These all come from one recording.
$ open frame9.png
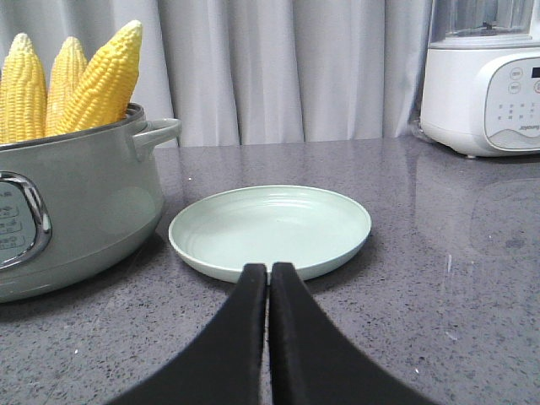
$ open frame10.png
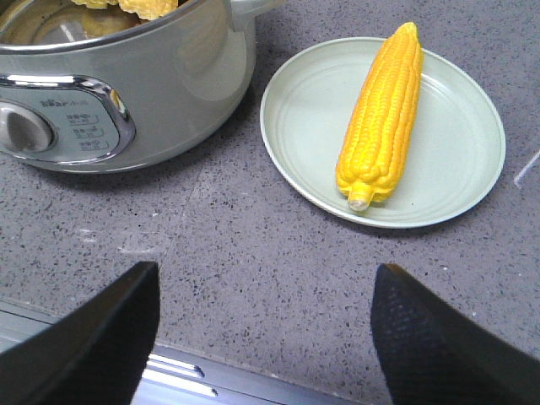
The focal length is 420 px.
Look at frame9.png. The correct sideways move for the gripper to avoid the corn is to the right.
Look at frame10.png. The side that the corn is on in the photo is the right.
